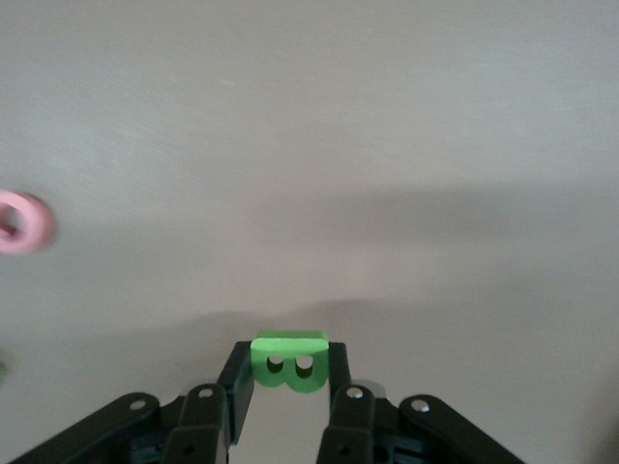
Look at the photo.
Operator: Tell me the distance from the viewpoint to the green letter at pixel (288, 360). In meters, please. Roughly is fine. If something is missing from the image, reply 'N/A'.
Robot: 0.15 meters
